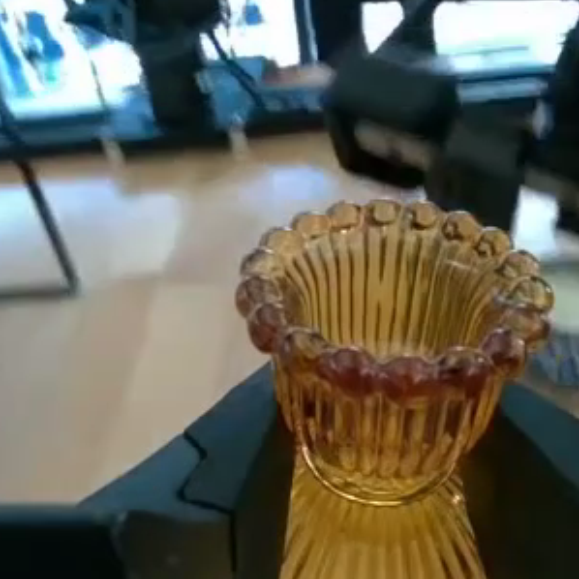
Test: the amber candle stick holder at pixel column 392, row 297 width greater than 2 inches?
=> No
